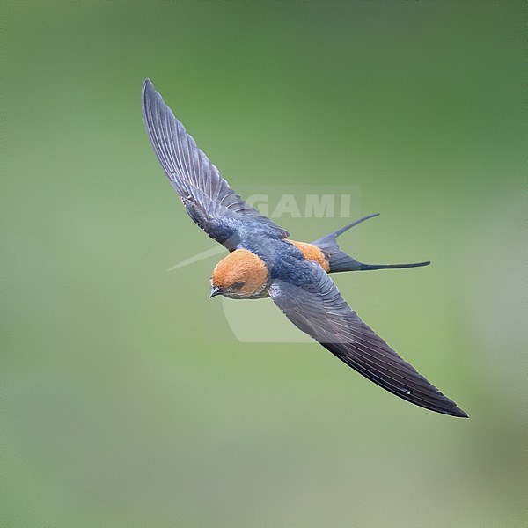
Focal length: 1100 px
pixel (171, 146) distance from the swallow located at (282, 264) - 10.7 centimetres
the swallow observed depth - 61.2 centimetres
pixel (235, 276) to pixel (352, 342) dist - 7.2 centimetres
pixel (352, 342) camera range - 58.3 centimetres
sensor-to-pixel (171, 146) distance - 65.9 centimetres
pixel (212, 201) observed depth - 65.9 centimetres
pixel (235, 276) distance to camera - 59.2 centimetres
